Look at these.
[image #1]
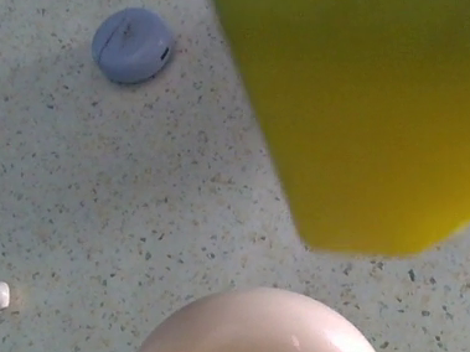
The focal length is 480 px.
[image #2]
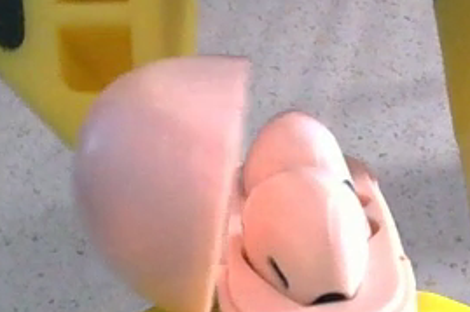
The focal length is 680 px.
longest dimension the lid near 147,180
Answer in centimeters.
approximately 2.3 cm

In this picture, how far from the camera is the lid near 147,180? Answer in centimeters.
approximately 6.1 cm

